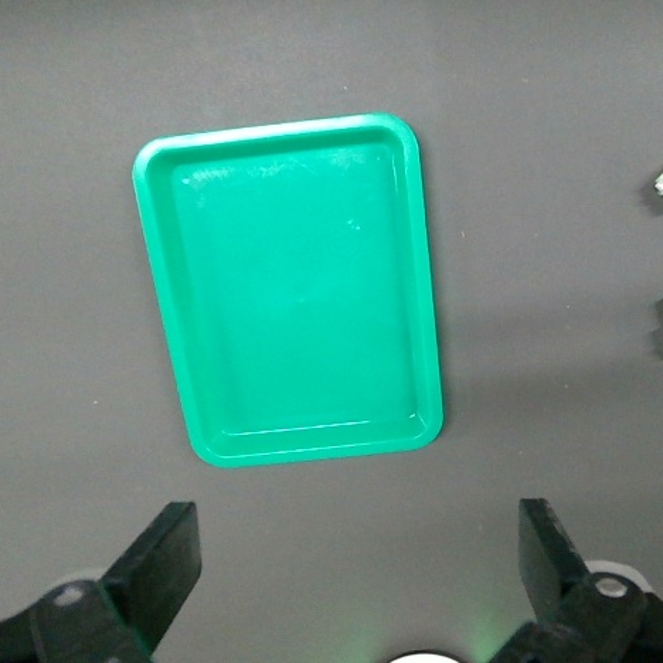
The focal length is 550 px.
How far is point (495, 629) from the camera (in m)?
0.663
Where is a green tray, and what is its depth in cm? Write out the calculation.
Pixel: (285, 230)
Opposite edges: (271, 126), (309, 458)
Apparent size = √((309 - 271)² + (458 - 126)²) = 334 px
Actual size ≈ 32.8 cm
Depth = focal length · actual size / apparent size = 550 · 32.8 / 334 = 54.0 cm
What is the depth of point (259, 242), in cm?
54.2
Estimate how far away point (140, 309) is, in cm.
55.9
